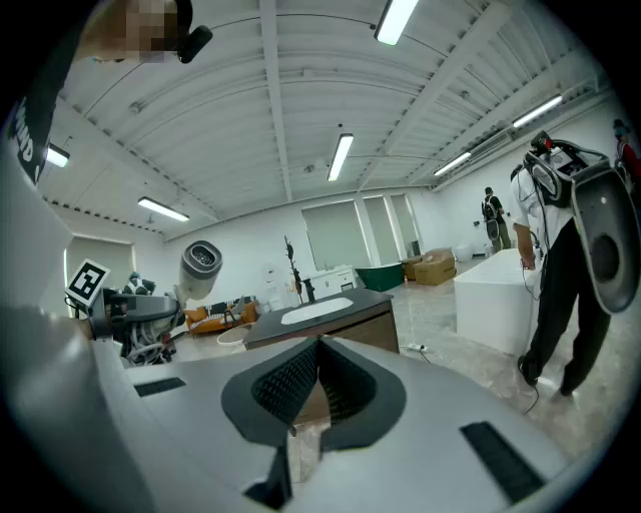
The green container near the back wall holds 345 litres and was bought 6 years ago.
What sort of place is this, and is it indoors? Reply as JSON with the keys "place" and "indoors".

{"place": "large white-walled workshop or lab", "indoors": true}

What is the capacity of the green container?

The green container holds 345 litres.

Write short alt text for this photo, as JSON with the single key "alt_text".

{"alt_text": "Fisheye view past a dark gripper into a bright white room where people wear bulky equipment on their backs"}

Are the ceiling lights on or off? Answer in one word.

On

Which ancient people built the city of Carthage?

The Phoenicians

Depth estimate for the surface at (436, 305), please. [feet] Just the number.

6.2

